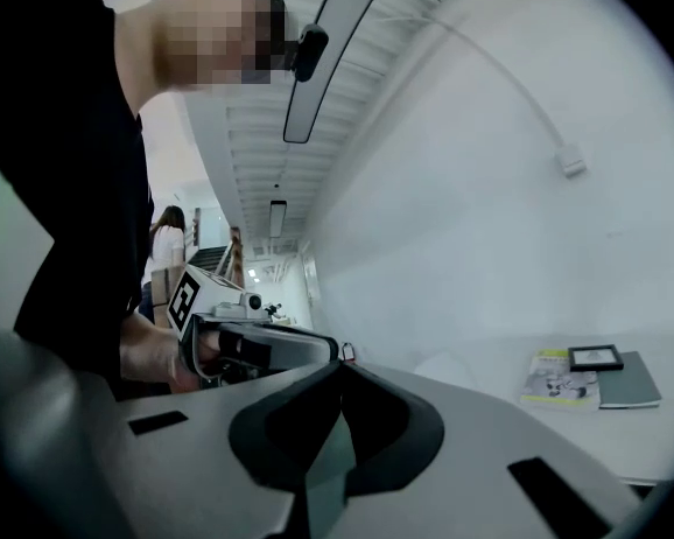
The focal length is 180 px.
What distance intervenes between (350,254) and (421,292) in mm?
968

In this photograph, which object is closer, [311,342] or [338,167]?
[311,342]

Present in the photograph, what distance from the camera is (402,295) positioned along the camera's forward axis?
1.17 meters

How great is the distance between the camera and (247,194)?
2.24 m

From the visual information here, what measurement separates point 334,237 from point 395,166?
1.26m

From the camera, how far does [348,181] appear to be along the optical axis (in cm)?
169.2

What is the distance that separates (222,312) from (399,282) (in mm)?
1165

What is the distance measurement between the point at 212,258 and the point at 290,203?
2.63 metres

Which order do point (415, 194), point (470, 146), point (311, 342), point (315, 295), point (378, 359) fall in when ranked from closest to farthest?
point (311, 342), point (470, 146), point (415, 194), point (378, 359), point (315, 295)

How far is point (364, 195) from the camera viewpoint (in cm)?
145.7

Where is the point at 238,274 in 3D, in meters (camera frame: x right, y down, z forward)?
(-1.542, 0.072, 2.576)

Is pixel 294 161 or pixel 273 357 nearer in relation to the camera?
pixel 273 357

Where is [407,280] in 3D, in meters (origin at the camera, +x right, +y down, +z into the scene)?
(0.465, 0.071, 1.109)

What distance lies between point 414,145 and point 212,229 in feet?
18.06

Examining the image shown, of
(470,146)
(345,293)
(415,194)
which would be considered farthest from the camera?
(345,293)

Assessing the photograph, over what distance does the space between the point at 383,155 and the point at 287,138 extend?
72.0cm

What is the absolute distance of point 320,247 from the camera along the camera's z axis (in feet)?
9.19

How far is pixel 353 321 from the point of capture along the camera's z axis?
6.447 ft

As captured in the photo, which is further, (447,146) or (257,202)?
(257,202)

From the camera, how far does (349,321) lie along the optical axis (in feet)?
6.90

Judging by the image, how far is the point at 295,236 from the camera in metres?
4.03

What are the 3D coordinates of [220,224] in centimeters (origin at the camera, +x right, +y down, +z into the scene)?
(-339.6, -133.5, 462.6)

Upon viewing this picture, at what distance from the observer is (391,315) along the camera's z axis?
1314 mm
